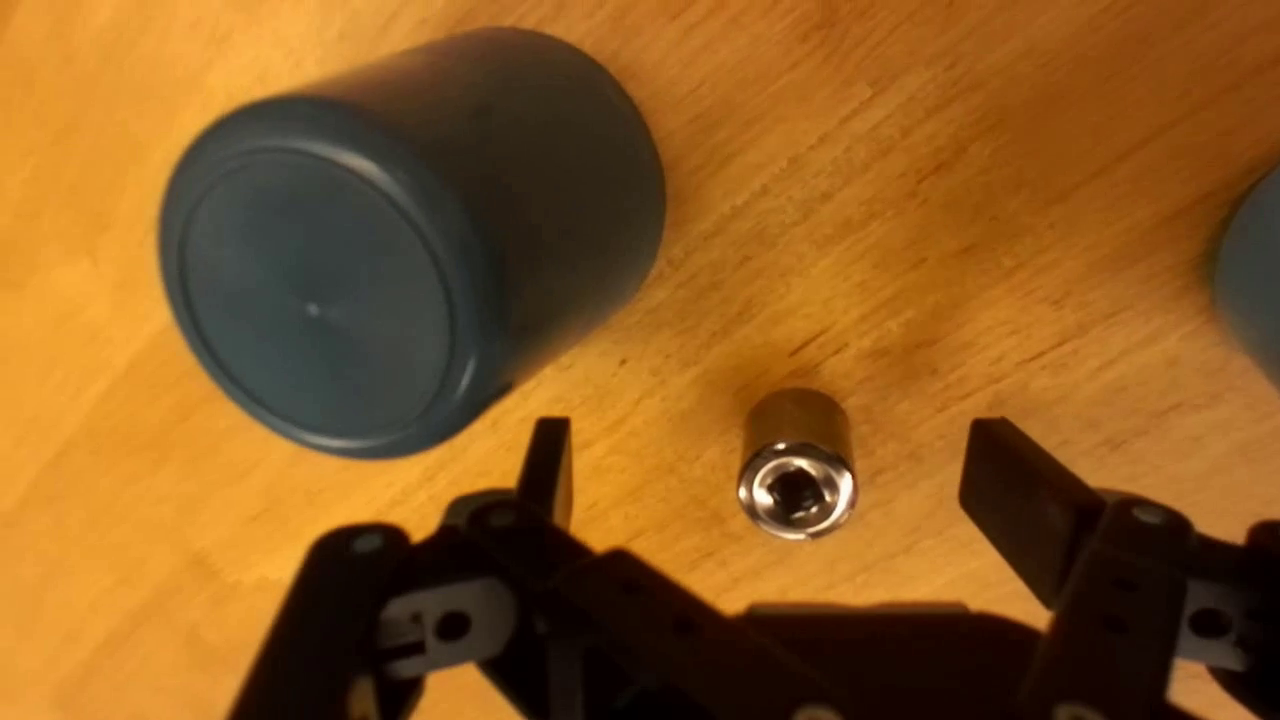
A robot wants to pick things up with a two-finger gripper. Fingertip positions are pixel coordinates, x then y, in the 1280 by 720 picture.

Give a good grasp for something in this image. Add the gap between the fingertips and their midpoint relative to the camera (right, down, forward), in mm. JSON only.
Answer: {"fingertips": [[704, 437], [898, 448]], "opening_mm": 48, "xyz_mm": [39, 20, 184]}

